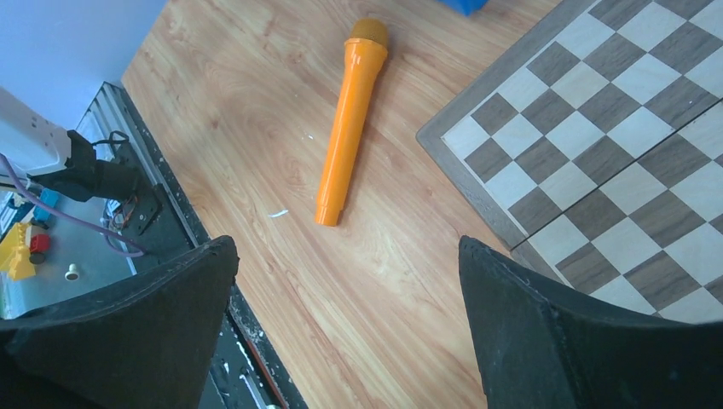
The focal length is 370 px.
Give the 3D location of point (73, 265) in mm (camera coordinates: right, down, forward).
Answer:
(-543, 120, 692)

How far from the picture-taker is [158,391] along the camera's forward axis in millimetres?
92

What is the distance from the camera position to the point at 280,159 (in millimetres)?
487

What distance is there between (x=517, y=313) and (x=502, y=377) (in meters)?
0.024

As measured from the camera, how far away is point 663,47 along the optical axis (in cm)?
27.2

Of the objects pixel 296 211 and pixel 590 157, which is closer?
pixel 590 157

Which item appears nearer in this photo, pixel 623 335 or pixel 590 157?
pixel 623 335

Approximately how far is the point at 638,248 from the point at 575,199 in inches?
2.06

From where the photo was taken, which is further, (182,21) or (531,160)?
(182,21)

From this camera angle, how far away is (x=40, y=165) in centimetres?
49.1

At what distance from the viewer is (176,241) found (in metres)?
0.563

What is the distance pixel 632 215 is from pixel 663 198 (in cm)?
2.2

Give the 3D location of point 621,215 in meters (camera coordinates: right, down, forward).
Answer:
(0.194, 0.009, 0.267)

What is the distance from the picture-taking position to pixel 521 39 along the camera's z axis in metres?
0.329

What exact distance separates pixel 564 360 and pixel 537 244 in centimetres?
24.5

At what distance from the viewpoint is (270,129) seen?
1.663 feet

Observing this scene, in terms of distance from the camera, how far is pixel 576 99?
0.296 meters

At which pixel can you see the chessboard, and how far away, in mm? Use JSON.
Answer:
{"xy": [615, 129], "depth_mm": 278}
